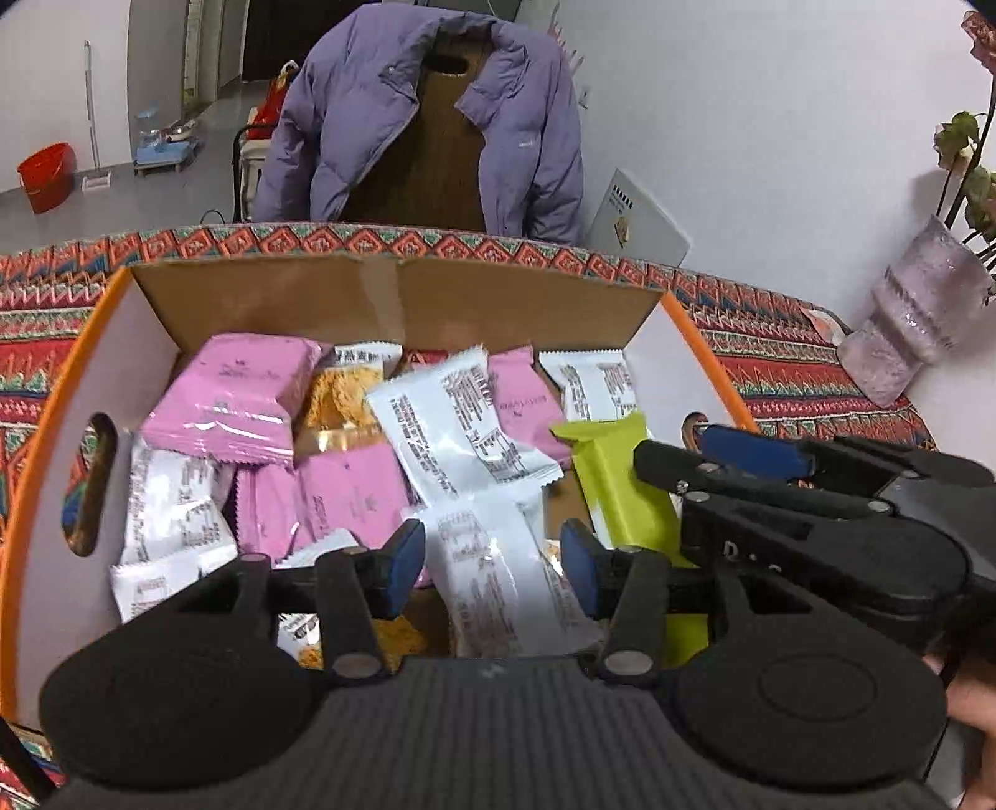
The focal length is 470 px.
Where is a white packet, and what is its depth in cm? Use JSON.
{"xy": [437, 414], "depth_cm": 21.1}
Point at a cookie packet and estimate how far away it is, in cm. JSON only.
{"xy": [233, 403], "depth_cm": 18.1}
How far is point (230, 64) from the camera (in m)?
2.60
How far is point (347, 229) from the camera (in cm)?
34.7
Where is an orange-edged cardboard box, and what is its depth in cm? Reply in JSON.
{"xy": [157, 313], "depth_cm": 20.5}
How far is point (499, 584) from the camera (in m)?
0.17
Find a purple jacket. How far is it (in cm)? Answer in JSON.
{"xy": [350, 100], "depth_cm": 71.3}
